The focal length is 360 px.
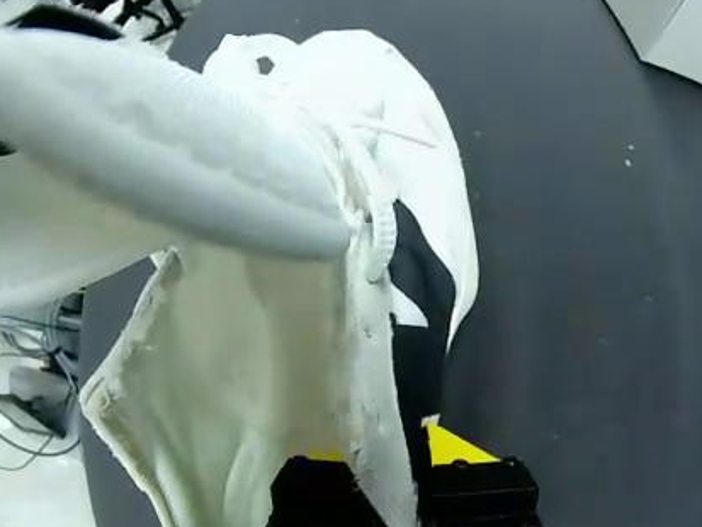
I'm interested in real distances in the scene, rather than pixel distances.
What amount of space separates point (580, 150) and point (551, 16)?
14.7 centimetres

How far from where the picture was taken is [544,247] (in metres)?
0.160

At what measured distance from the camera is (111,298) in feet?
0.630

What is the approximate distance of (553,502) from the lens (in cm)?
12.4

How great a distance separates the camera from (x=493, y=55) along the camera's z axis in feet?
0.658

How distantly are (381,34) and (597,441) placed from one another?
11.13 inches

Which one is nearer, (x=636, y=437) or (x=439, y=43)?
(x=636, y=437)

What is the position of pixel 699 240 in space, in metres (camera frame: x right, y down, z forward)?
(0.214, -0.022, 0.146)

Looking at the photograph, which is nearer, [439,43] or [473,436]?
[473,436]

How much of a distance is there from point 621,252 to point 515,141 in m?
0.085

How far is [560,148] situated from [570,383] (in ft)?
0.429

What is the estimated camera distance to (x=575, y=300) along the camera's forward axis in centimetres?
15.1

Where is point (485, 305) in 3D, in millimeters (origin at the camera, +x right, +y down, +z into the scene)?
(62, 19, 157)

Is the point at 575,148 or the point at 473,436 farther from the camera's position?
the point at 575,148

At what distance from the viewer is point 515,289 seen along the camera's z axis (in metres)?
0.157

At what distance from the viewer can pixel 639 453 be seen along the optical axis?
121 millimetres

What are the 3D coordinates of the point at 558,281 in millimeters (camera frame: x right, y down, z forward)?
(100, 7, 155)

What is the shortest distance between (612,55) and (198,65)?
326 millimetres

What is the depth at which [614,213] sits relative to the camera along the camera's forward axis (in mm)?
160

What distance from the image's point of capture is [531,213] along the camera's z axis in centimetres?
16.6

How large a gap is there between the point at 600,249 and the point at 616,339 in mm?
48
